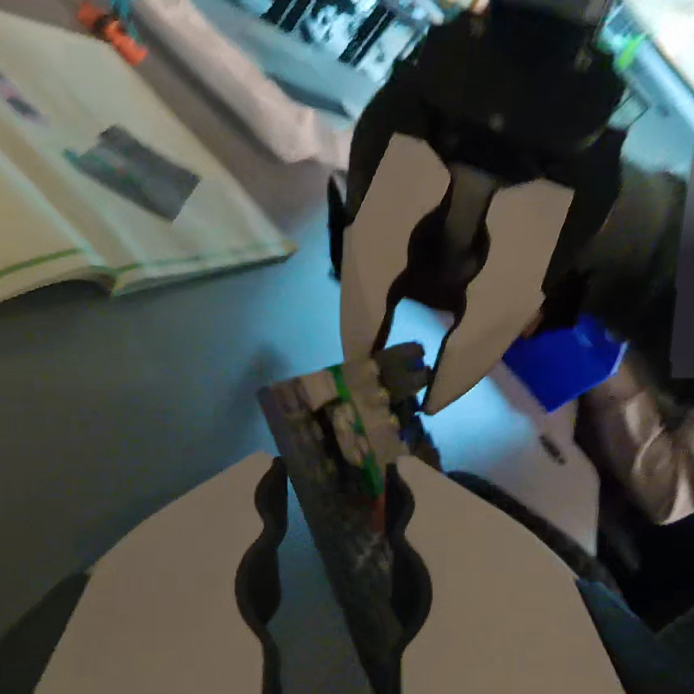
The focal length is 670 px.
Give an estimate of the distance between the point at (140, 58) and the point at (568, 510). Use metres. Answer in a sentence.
A straight line from the point at (140, 58) to the point at (568, 510) would be 0.446 metres long.

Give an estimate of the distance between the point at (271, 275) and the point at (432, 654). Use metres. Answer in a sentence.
A straight line from the point at (271, 275) to the point at (432, 654) would be 0.364 metres long.

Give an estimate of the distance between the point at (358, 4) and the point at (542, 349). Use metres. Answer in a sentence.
A straight line from the point at (358, 4) to the point at (542, 349) would be 4.774 metres long.

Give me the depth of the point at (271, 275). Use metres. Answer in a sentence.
The point at (271, 275) appears at a camera distance of 0.426 metres.

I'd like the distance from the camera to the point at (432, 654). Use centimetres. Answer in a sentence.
In camera coordinates, the point at (432, 654) has a depth of 7.5 centimetres.

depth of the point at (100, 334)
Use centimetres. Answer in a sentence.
The camera is separated from the point at (100, 334) by 26.9 centimetres.

